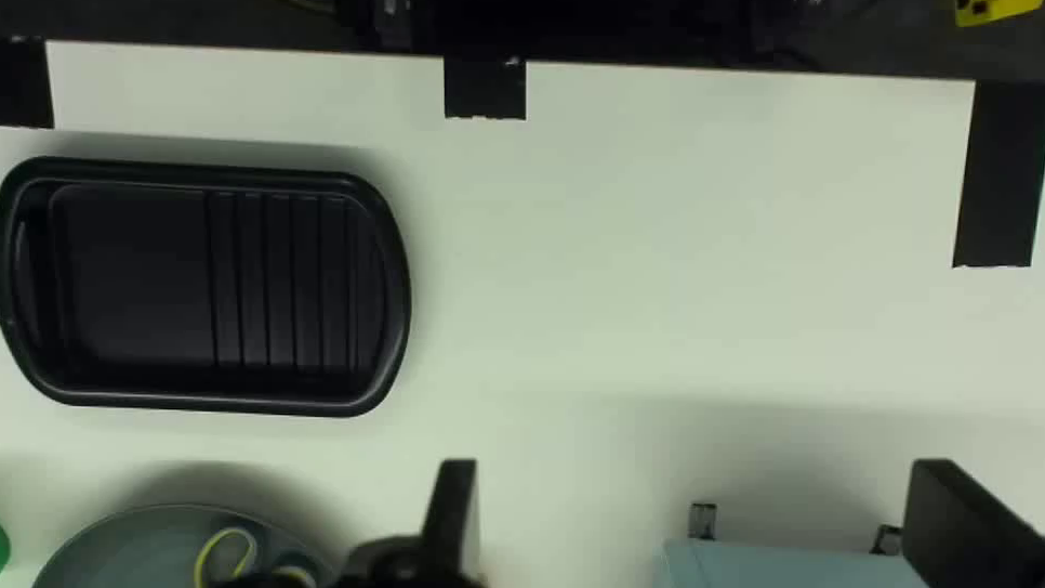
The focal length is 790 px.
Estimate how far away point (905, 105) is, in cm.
47.9
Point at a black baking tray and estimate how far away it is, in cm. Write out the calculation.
Pixel: (201, 283)
Edges: (193, 409), (205, 166)
Size in the image = √((205 − 193)² + (409 − 166)²) = 243 px
Actual size ≈ 15.2 cm
Distance from the camera = focal length × actual size ÷ size in the image = 790 × 15.2 ÷ 243 = 49.4 cm
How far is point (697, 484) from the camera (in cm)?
54.9
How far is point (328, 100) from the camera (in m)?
0.48
